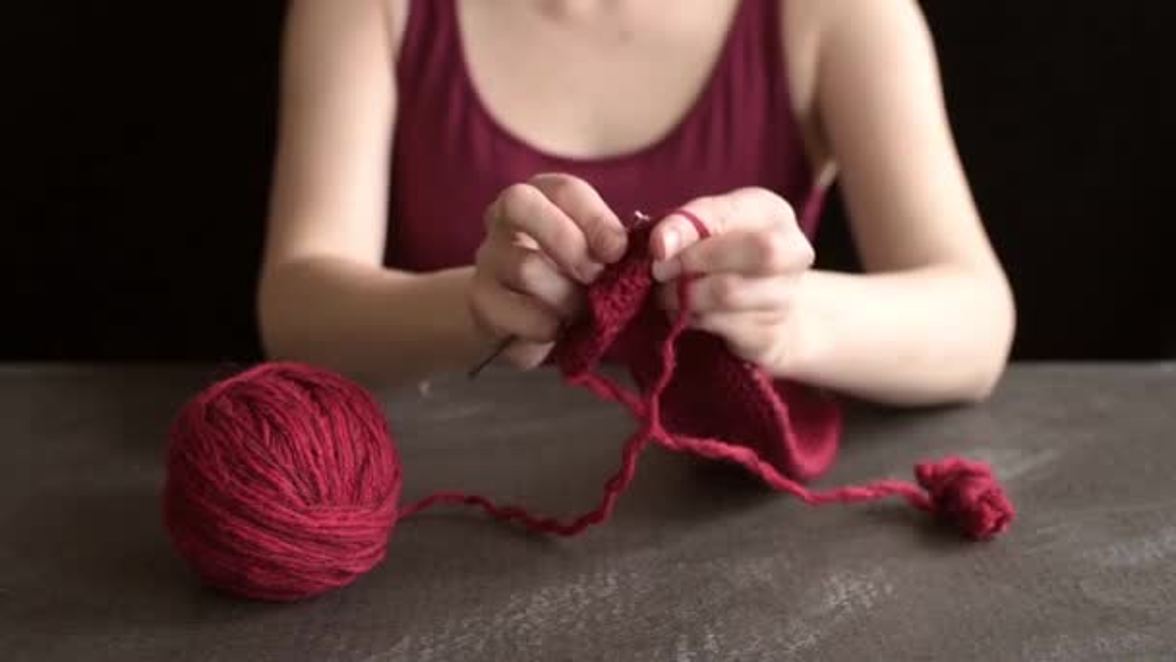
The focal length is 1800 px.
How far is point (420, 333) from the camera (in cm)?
100.0
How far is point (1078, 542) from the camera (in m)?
0.905
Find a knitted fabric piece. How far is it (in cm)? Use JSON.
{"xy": [701, 376], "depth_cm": 90.7}
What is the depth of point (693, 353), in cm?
90.4
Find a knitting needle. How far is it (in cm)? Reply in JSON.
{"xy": [513, 337], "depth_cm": 87.2}
